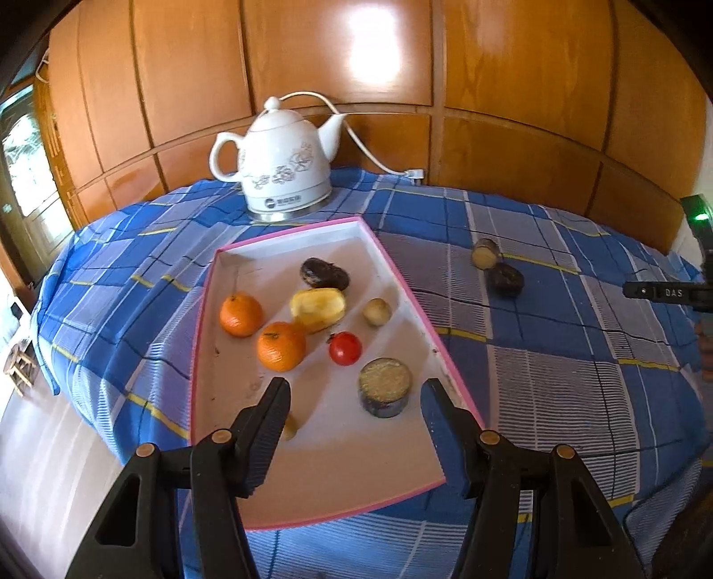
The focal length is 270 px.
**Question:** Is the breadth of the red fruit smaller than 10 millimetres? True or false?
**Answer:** false

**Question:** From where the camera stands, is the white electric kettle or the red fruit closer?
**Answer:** the red fruit

